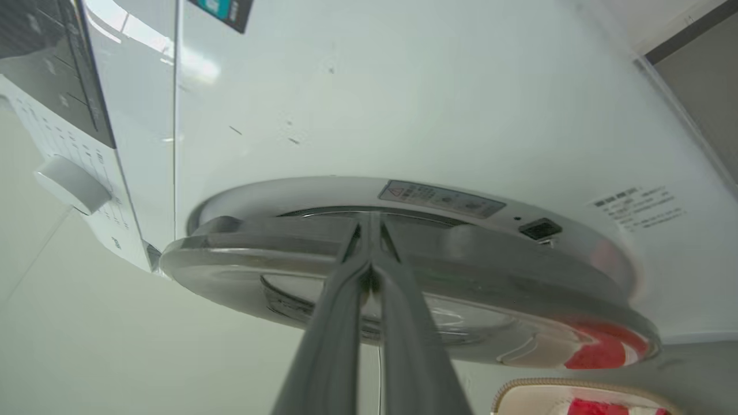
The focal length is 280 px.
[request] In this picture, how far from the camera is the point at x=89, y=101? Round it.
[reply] Around 16 cm
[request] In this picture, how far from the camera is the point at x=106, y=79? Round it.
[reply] Around 14 cm
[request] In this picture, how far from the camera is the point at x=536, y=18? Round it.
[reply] Around 10 cm
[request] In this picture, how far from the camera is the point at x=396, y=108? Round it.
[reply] Around 13 cm
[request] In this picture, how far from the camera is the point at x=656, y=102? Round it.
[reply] Around 11 cm
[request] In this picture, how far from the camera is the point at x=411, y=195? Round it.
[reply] Around 18 cm
